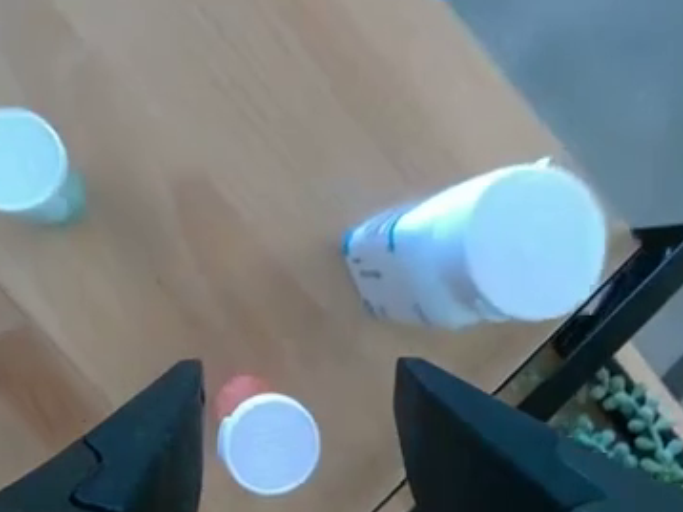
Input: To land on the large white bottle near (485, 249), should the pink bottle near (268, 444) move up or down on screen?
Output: Up
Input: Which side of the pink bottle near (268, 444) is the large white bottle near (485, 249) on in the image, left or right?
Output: Right
